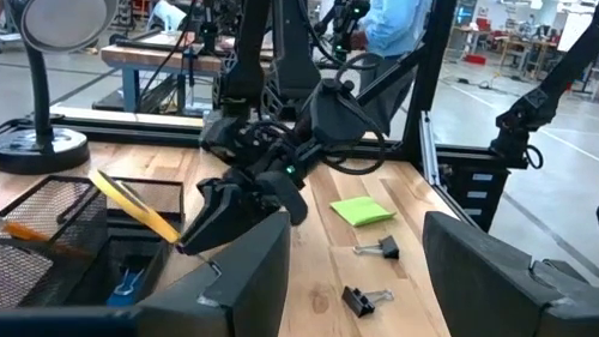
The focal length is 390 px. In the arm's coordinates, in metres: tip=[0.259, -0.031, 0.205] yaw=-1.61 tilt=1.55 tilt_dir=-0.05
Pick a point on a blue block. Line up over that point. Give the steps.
Blue block: pixel (129, 287)
Spot straight below the gripper: below the image
Offset right in the image ≈ -0.180 m
Offset up in the image ≈ 0.215 m
Image right, in the arm's axes = (cos(yaw), sin(yaw)) = (cos(-1.61), sin(-1.61)) = (-0.039, -0.999)
Image up, in the arm's axes = (-sin(yaw), cos(yaw)) = (0.999, -0.039)
Move = offset right · image right + offset up · image up = -0.180 · (-0.039, -0.999) + 0.215 · (0.999, -0.039) = (0.222, 0.171) m
Target = tip + move = (0.259, -0.031) + (0.222, 0.171) = (0.481, 0.140) m
Length of the move = √(0.222² + 0.171²) = 0.280 m
Already lined up (within 0.02 m)? 0.280 ≥ 0.02, so no
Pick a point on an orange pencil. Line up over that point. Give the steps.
Orange pencil: pixel (16, 230)
Spot straight below the gripper: below the image
Offset right in the image ≈ -0.235 m
Offset up in the image ≈ 0.160 m
Image right, in the arm's axes = (cos(yaw), sin(yaw)) = (cos(-1.61), sin(-1.61)) = (-0.039, -0.999)
Image up, in the arm's axes = (-sin(yaw), cos(yaw)) = (0.999, -0.039)
Move = offset right · image right + offset up · image up = -0.235 · (-0.039, -0.999) + 0.160 · (0.999, -0.039) = (0.169, 0.229) m
Target = tip + move = (0.259, -0.031) + (0.169, 0.229) = (0.428, 0.198) m
Length of the move = √(0.169² + 0.229²) = 0.285 m
Already lined up (within 0.02 m)? 0.285 ≥ 0.02, so no
